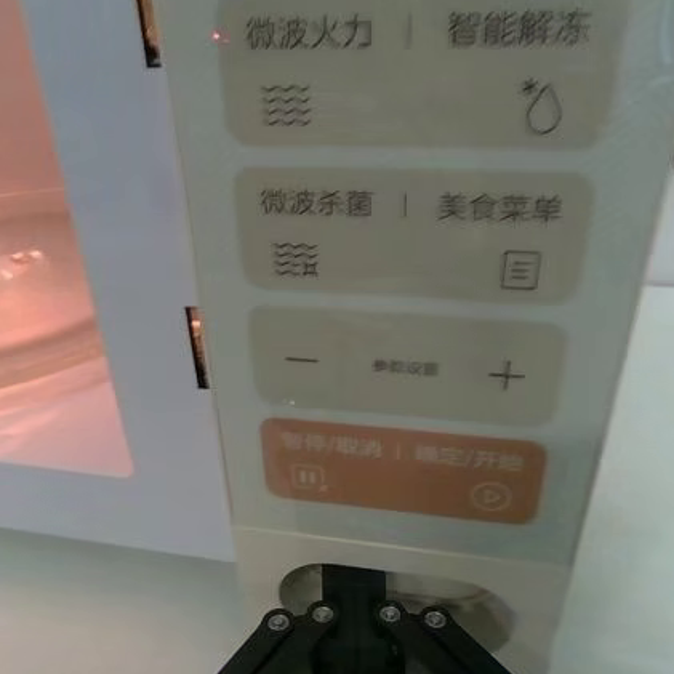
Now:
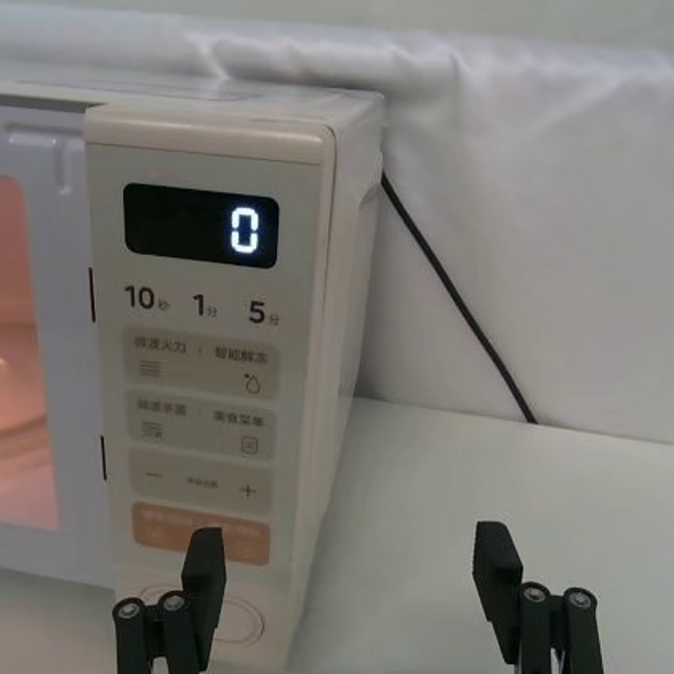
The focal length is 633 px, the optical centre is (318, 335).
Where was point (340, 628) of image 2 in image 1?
[588, 600]
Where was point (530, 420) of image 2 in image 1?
out of view
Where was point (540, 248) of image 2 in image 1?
out of view
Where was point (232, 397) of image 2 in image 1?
[487, 154]
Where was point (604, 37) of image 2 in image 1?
out of view
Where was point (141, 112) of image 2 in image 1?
out of view
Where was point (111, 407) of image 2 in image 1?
[204, 218]
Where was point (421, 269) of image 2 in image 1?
hidden
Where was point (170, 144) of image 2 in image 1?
out of view
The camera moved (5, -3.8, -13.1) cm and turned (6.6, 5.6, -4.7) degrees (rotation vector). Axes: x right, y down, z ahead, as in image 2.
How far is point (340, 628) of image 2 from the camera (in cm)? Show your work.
In image 1: (588, 600)
Lens distortion: small
With the camera's turn undone = (588, 600) rotated by (-6.6, -5.6, 4.7) degrees = (505, 699)
Disparity in x = 505 − 340 = 165 px
Pixels from centre = 505 − 318 = 187 px
Depth = (focal length × move right − pixels from centre × move ahead) ÷ disparity = (633 × 5 − 187 × (-13.1)) ÷ 165 = (3165 − (-2449.7)) ÷ 165 = 5614.7 ÷ 165 = 34.0 cm
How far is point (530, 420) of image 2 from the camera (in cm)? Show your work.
In image 1: out of view, so can't triangulate
Depth by eye ≈ 55.0 cm
